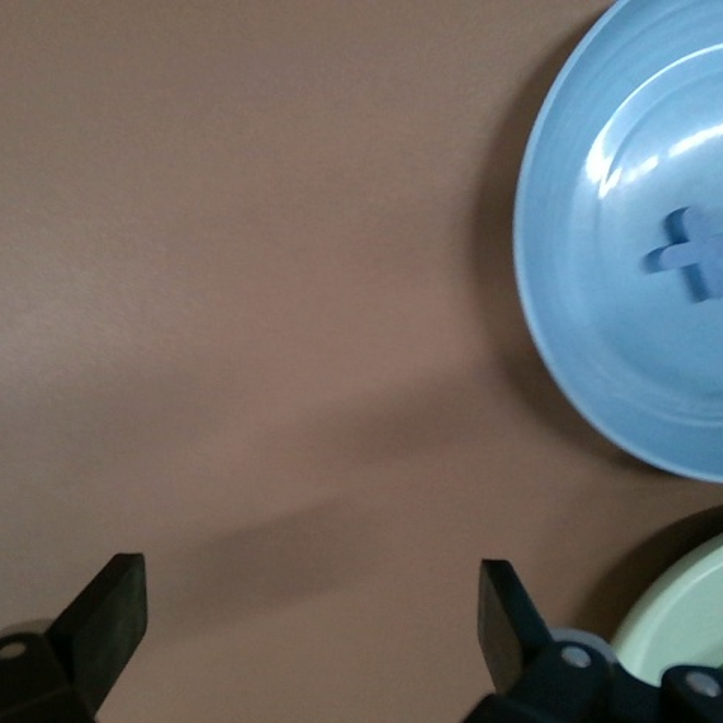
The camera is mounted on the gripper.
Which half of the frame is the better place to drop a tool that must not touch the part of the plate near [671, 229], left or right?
left

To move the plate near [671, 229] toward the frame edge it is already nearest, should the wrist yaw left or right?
left

